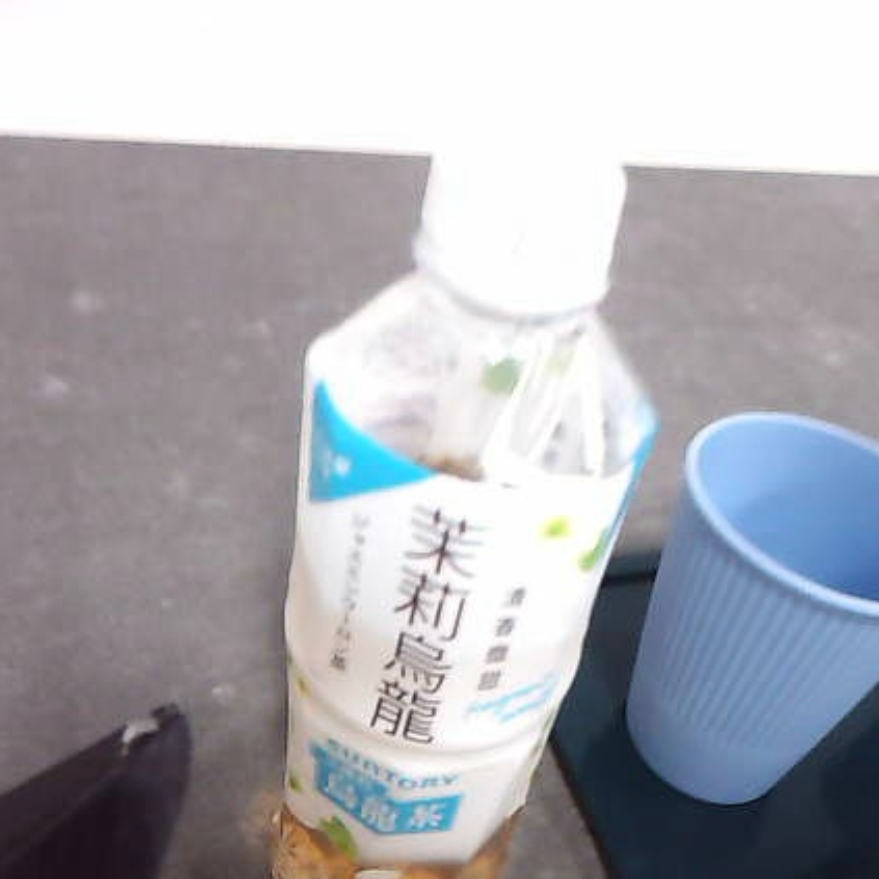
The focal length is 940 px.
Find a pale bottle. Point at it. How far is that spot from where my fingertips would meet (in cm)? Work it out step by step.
Where the fingertips would meet: pixel (551, 727), depth ≈ 12.3 cm
Pale bottle: pixel (456, 605), depth ≈ 16.4 cm
Ahead = object depth - fingertip depth = 16.4 - 12.3 = 4.1 cm
Right of the fingertips ≈ -1.6 cm
Down from the fingertips ≈ -1.1 cm
Straight-line distance = √(ahead² + right² + down²) = √(4.1² + (-1.6)² + (-1.1)²) = 4.5 cm
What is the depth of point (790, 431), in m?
0.30
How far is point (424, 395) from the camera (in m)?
0.15
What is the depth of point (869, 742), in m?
0.35
